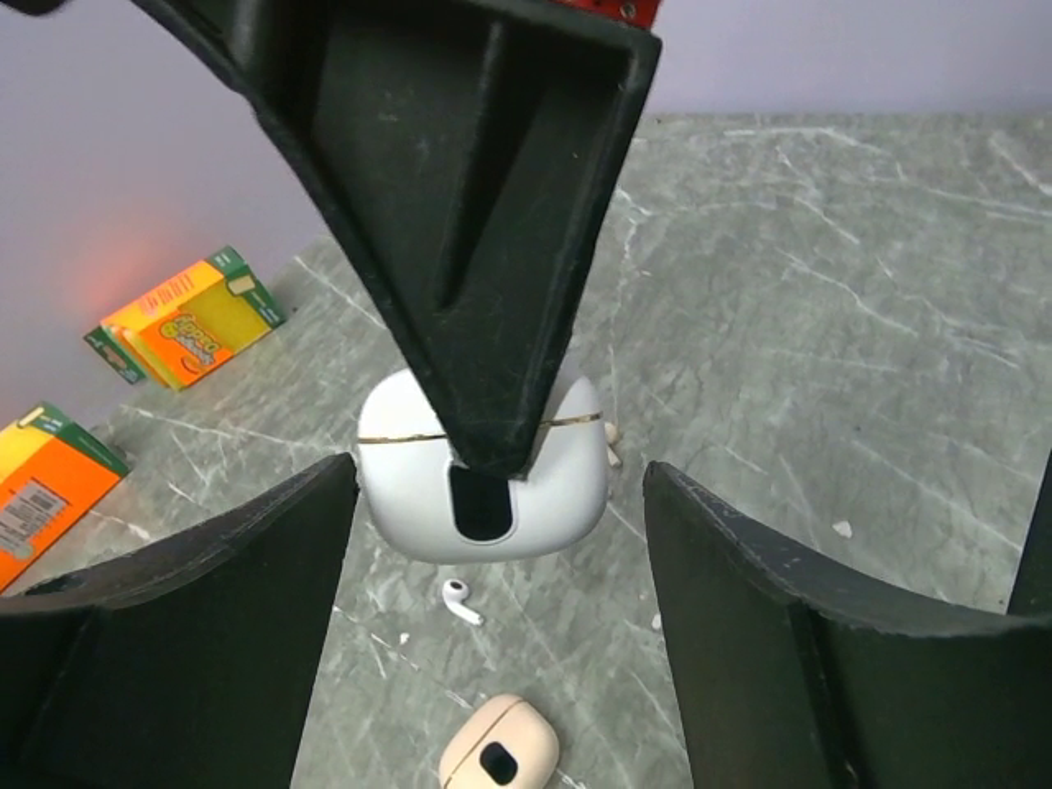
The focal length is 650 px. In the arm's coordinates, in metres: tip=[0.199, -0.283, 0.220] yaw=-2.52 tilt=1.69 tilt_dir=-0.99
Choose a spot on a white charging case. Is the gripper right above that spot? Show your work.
White charging case: pixel (444, 513)
Spot straight below the gripper: (498, 475)
Offset right in the picture: about -0.008 m
Offset up in the picture: about -0.016 m
Picture right, in the arm's axes = (cos(yaw), sin(yaw)) = (cos(-2.52), sin(-2.52)) = (-0.813, -0.582)
Picture up, in the arm's axes = (-sin(yaw), cos(yaw)) = (0.582, -0.813)
Move = offset right * picture right + offset up * picture up = -0.008 * (-0.813, -0.582) + (-0.016) * (0.582, -0.813) = (-0.003, 0.018) m
Goal = tip + move = (0.199, -0.283) + (-0.003, 0.018) = (0.196, -0.265) m
Length of the move = sqrt((-0.003)^2 + 0.018^2) = 0.018 m
Lined up (within 0.02 m)? 0.018 < 0.02, so yes
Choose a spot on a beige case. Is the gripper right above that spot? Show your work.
Beige case: pixel (505, 722)
Spot straight below the gripper: (498, 475)
Offset right in the picture: about -0.060 m
Offset up in the picture: about 0.014 m, after correcting for the viewing angle (in raw pixels, the point is below the landing spot)
Picture right, in the arm's axes = (cos(yaw), sin(yaw)) = (cos(-2.52), sin(-2.52)) = (-0.813, -0.582)
Picture up, in the arm's axes = (-sin(yaw), cos(yaw)) = (0.582, -0.813)
Move = offset right * picture right + offset up * picture up = -0.060 * (-0.813, -0.582) + 0.014 * (0.582, -0.813) = (0.057, 0.024) m
Goal = tip + move = (0.199, -0.283) + (0.057, 0.024) = (0.256, -0.259) m
Length of the move = sqrt(0.057^2 + 0.024^2) = 0.062 m
Lined up (within 0.02 m)? 0.062 >= 0.02, so no
